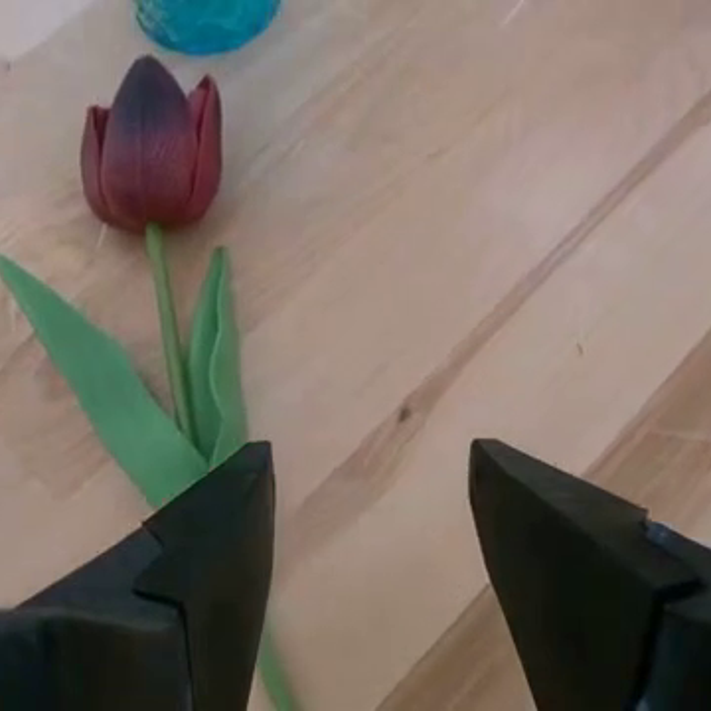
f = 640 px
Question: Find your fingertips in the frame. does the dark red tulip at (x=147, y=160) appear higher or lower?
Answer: Higher

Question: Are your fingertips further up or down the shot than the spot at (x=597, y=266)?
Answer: Down

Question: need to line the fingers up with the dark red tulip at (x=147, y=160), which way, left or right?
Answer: Left

